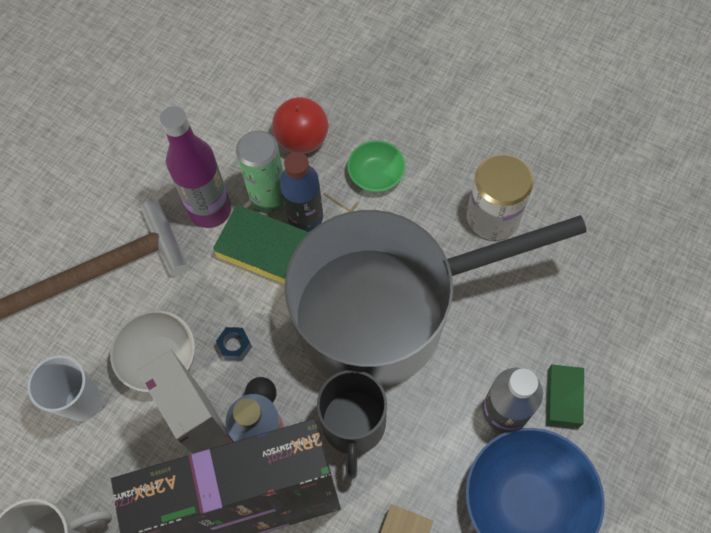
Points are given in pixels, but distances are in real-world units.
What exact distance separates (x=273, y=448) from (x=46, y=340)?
472 mm

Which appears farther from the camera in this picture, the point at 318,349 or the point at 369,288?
the point at 369,288

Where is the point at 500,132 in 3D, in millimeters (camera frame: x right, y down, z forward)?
(209, -194, 1195)

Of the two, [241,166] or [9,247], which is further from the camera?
[9,247]

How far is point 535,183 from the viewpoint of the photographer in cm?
116.1

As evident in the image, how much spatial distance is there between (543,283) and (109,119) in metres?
0.67

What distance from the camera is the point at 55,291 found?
3.585 feet

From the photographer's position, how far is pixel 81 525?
0.95m

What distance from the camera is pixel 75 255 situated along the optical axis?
1.13 metres

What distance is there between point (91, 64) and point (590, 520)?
0.95 meters

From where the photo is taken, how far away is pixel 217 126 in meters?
1.21

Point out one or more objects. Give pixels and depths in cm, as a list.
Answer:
- bowl (534,485): 99.8 cm
- cup (63,388): 103.5 cm

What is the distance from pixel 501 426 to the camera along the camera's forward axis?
0.98 m

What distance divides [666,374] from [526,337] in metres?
0.18

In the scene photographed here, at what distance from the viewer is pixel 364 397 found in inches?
41.10

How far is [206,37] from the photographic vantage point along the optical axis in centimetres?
127.0

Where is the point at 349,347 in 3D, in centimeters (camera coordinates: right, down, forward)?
(-0.7, 10.5, 107.0)

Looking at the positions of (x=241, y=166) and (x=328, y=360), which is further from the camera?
(x=241, y=166)
